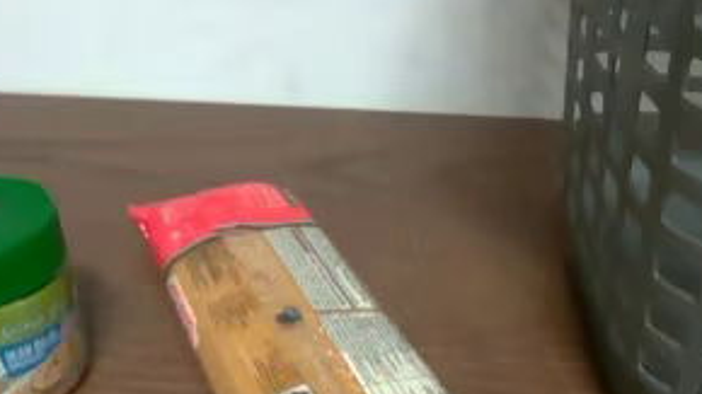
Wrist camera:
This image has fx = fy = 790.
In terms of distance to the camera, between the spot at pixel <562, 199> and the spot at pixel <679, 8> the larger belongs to the spot at pixel <562, 199>.
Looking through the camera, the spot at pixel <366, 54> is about 60.7 cm away.
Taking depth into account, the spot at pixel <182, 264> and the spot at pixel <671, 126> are 23.6 cm apart.
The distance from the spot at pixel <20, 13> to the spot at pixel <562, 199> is 41.9 cm.
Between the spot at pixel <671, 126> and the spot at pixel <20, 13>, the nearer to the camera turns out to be the spot at pixel <671, 126>.
